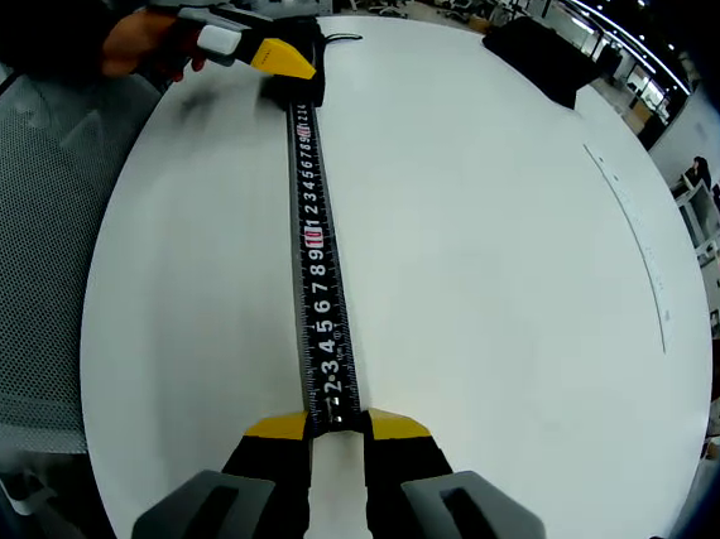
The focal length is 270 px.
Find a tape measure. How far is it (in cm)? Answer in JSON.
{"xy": [326, 349], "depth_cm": 12.2}
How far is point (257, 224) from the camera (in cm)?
16.3
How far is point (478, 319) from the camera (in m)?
0.139
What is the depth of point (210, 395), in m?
0.129
